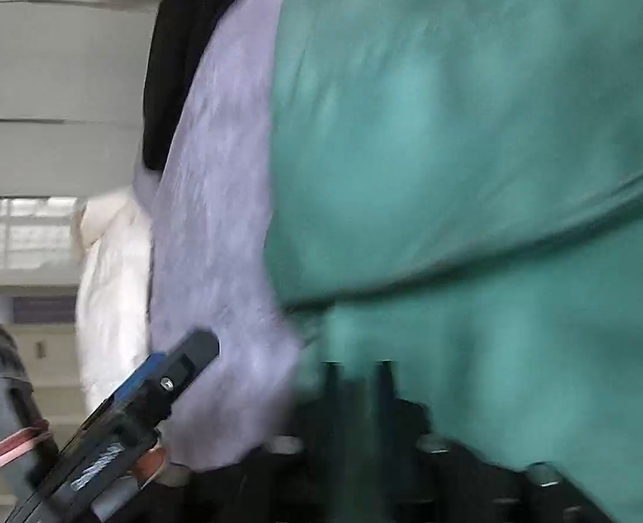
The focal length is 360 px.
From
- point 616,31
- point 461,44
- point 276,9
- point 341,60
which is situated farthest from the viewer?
point 276,9

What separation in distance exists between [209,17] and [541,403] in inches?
14.03

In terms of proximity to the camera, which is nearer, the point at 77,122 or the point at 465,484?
the point at 465,484

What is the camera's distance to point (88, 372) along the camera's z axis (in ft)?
1.36

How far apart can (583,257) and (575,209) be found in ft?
0.04

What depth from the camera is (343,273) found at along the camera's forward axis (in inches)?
5.09

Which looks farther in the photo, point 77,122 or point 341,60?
point 77,122

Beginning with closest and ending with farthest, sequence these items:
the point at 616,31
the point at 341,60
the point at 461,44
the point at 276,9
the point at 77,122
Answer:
1. the point at 616,31
2. the point at 461,44
3. the point at 341,60
4. the point at 276,9
5. the point at 77,122

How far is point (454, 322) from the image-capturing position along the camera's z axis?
0.10 meters

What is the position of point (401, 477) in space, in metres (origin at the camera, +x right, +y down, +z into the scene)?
(0.017, 0.049, 0.070)

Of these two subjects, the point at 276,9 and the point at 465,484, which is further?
the point at 276,9

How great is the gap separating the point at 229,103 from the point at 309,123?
0.355 feet

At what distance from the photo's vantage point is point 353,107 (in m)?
0.13

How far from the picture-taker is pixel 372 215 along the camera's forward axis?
0.12m

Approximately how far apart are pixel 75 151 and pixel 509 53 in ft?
5.64

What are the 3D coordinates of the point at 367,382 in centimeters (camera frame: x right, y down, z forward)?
(1.6, 4.2, 12.1)

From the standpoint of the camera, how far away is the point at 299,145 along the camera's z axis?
15.0 centimetres

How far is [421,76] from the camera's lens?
0.11 metres

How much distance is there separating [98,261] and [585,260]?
56.0cm

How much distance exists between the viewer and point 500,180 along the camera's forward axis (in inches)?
3.52

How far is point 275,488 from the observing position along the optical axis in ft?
0.23

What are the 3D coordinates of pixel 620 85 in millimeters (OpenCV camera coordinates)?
(73, -47, 61)

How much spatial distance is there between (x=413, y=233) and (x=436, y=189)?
0.050 ft
